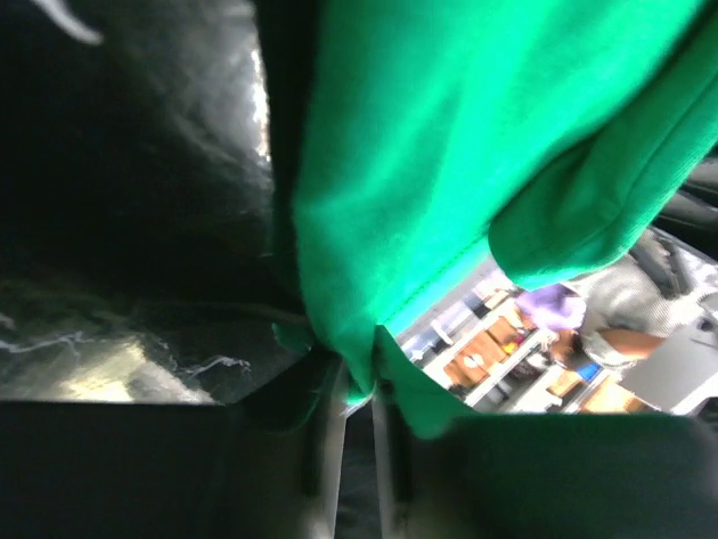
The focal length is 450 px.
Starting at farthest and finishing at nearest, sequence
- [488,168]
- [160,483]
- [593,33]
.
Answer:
[488,168] > [593,33] > [160,483]

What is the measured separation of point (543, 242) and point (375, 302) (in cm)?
6.5

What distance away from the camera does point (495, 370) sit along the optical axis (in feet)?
12.207

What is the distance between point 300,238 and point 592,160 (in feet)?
0.331

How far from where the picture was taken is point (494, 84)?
0.077 m

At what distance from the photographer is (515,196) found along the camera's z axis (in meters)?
0.146

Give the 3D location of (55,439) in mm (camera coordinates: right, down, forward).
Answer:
(-22, 12, 32)

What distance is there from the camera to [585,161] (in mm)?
134

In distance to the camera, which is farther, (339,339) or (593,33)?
(339,339)

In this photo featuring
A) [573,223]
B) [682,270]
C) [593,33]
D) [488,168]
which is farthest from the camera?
[682,270]

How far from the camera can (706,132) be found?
10.6 centimetres

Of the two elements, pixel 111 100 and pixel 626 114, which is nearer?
pixel 111 100

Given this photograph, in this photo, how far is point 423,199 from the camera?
0.090 metres

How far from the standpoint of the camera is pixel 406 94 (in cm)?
6.1

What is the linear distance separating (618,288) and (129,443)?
1632mm

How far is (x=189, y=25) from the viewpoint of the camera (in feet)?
0.109

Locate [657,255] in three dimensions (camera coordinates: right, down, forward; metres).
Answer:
(0.863, -0.040, 1.270)

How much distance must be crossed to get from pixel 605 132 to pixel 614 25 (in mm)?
45

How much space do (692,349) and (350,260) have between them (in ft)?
3.681

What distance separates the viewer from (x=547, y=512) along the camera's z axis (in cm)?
2.9

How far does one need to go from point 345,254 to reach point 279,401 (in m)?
0.030

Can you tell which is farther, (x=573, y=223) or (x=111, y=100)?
(x=573, y=223)

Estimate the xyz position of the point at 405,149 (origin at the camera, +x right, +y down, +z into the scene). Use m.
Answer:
(0.007, -0.019, 0.070)
